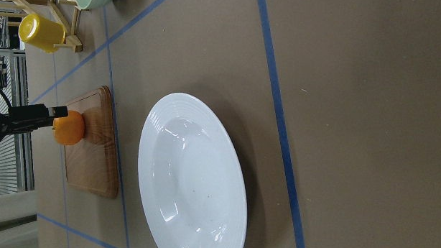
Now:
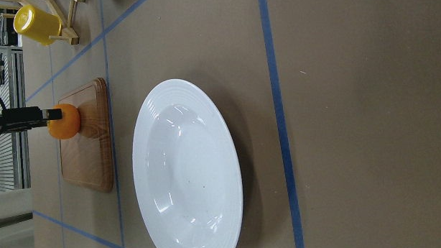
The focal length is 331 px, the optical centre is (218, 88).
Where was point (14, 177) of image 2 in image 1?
[17, 179]
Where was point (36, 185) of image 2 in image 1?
[40, 188]
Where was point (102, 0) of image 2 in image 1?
[106, 10]
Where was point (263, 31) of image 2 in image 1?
[265, 49]
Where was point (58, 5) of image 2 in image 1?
[62, 13]
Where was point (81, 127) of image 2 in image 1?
[86, 134]
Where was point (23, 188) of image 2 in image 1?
[26, 191]
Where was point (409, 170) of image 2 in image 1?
[406, 188]
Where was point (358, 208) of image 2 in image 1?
[358, 221]
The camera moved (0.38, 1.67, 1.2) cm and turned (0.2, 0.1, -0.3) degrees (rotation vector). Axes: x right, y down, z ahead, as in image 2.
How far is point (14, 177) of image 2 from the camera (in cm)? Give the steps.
Same point in image 1: (17, 179)
Lens distortion: small
With the camera's turn undone = (17, 179) rotated by (-0.2, -0.1, 0.3) degrees = (16, 179)
Disparity in x = 16 - 14 = 2 px, too small to triangulate
Depth ≈ 170.9 cm
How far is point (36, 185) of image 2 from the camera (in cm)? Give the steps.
Same point in image 1: (40, 188)
Lens distortion: small
With the camera's turn undone = (40, 188) rotated by (-0.2, -0.1, 0.3) degrees = (39, 188)
Disparity in x = 39 - 36 = 3 px, too small to triangulate
Depth ≈ 112.3 cm
